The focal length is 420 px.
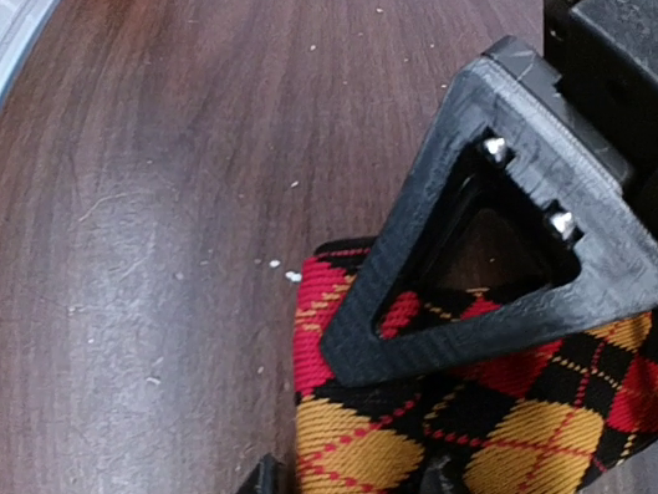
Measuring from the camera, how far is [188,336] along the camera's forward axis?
11.4cm

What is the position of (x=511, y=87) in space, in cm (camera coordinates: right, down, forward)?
(3.6, -3.2, 7.5)

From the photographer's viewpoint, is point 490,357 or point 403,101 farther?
point 403,101

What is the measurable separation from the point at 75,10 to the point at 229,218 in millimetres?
146

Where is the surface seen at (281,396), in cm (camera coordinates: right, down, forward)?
(-1.3, 4.1, 11.2)

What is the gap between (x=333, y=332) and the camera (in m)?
0.102

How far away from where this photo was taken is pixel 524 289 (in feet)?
0.437

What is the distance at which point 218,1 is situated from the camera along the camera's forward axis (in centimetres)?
17.2

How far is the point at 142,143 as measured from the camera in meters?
0.136

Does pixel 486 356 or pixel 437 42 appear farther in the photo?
pixel 437 42

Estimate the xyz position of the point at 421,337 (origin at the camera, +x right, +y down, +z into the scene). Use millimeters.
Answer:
(20, 20, 89)

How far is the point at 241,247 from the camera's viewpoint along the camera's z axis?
127 millimetres

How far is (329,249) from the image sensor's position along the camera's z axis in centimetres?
12.6

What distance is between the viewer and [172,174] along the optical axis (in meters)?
0.133

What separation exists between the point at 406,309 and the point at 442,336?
2.7 centimetres

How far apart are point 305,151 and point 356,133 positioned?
0.021 metres

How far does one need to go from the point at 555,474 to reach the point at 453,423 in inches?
1.41

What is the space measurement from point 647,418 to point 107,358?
0.581ft

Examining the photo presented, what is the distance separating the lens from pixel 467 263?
13.7 centimetres

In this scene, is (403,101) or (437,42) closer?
(403,101)

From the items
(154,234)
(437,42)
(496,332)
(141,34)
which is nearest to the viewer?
(496,332)

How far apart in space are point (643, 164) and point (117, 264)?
0.136 metres

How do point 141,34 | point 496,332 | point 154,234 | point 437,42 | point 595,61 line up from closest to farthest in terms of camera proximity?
point 595,61, point 496,332, point 154,234, point 141,34, point 437,42
